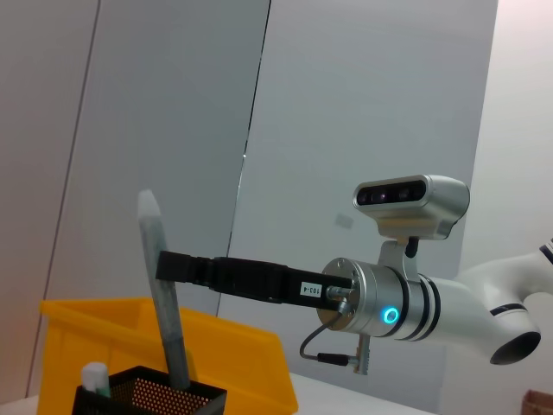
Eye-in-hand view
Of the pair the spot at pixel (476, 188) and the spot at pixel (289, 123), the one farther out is the spot at pixel (476, 188).
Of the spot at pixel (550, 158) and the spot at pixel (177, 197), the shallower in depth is the spot at pixel (177, 197).
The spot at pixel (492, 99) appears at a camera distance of 2.56 m.
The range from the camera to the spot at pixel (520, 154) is 2.53 m.
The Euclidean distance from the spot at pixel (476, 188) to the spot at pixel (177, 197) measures 2.10 m.
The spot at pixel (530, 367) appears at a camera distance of 2.57 m.
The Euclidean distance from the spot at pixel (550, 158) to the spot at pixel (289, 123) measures 2.01 m.
